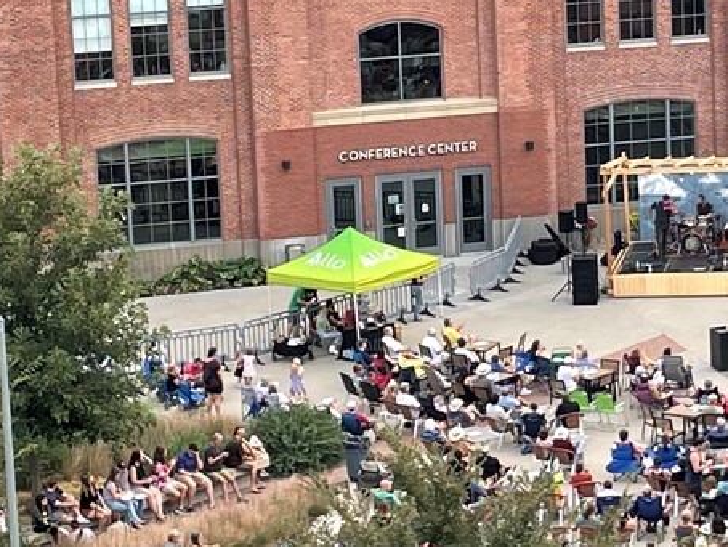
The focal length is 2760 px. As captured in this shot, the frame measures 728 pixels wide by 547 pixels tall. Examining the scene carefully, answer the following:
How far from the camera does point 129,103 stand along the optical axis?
2251 inches

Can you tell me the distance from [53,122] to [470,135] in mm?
8690

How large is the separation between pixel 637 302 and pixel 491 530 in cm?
2784

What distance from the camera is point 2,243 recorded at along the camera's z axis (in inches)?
1670

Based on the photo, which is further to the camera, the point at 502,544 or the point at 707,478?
the point at 707,478

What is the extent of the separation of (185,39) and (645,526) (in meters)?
20.9

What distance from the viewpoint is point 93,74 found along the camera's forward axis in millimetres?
56971

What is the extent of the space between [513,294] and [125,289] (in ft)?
47.1

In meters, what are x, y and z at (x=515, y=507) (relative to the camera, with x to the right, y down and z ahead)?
(1.50, 2.31, 27.35)

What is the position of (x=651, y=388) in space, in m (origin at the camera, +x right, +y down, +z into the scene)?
(4.77, 1.92, 45.63)

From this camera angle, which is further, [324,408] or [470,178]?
[470,178]

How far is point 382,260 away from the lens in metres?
50.9

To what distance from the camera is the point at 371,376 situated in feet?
157

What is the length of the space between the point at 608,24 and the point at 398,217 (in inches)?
241

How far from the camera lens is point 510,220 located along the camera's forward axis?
192 feet

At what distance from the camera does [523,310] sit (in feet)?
178

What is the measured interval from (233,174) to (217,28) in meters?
3.08

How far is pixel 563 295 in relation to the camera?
5537 cm

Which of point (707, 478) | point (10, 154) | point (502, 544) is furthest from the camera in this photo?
point (10, 154)

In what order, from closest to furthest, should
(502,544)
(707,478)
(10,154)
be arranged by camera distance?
(502,544)
(707,478)
(10,154)

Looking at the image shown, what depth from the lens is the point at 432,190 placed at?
191 ft

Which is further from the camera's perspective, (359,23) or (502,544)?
(359,23)

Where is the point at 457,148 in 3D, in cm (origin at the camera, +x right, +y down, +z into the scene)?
(197, -263, 5813)
